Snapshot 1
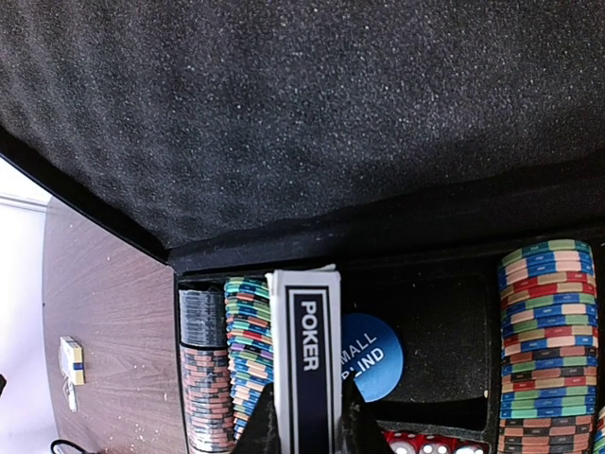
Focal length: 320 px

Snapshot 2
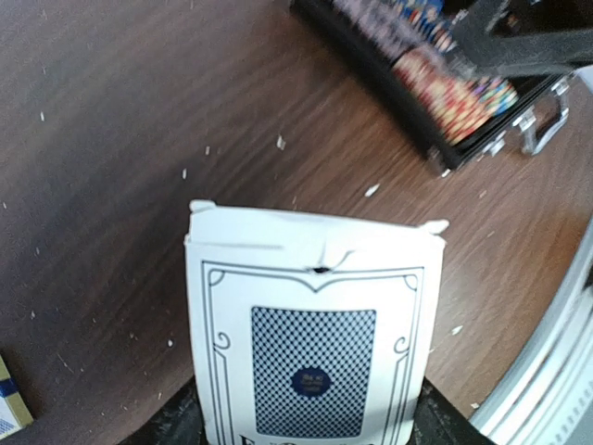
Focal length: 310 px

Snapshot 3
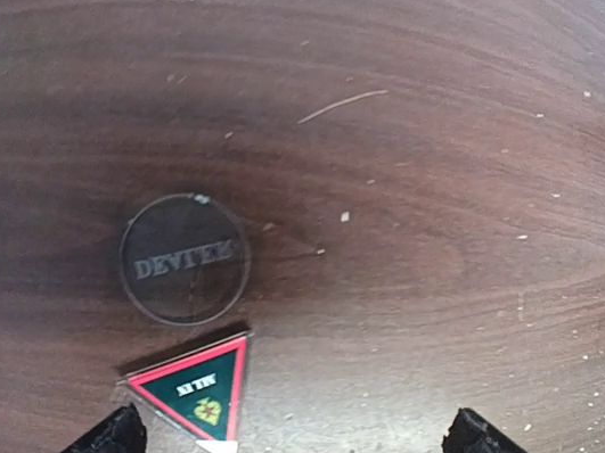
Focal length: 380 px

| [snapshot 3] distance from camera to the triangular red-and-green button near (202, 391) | 168 mm |
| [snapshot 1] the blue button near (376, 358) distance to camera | 148 mm |
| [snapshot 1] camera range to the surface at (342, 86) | 90 mm |
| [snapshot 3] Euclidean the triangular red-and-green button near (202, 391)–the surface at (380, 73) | 196 mm |
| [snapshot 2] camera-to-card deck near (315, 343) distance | 63 mm |
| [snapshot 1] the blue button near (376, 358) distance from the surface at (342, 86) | 124 mm |
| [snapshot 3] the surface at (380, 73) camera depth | 208 mm |
